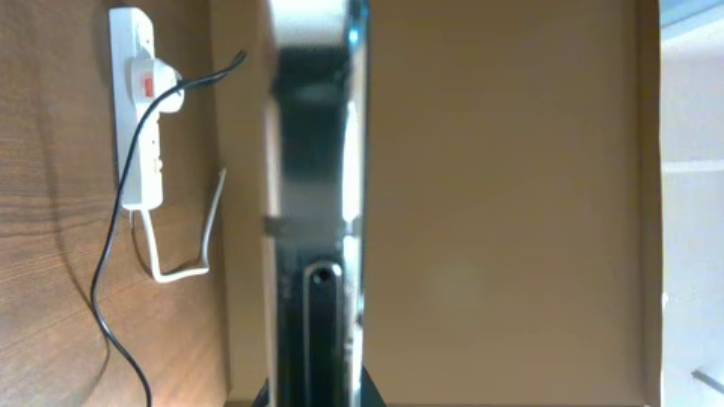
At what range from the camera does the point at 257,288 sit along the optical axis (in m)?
0.912

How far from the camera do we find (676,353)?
2501 mm

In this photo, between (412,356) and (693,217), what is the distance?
2.153m

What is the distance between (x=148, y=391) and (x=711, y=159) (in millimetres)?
2410

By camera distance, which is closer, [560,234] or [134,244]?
[134,244]

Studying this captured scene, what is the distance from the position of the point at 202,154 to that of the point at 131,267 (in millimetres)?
322

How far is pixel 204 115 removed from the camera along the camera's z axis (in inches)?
32.05

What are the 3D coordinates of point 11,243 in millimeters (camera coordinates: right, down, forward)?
(-242, 27, 319)

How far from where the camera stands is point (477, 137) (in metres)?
0.880

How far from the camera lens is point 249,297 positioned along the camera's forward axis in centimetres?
91.1

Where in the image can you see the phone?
(317, 199)

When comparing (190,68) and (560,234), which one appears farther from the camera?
(560,234)

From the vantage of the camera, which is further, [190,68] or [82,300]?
[190,68]

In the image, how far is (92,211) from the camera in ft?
1.410

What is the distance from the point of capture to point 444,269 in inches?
34.64

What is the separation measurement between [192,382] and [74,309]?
336mm

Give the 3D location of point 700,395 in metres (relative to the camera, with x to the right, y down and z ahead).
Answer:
(1.692, 0.965, 2.522)

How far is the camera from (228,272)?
90.7cm
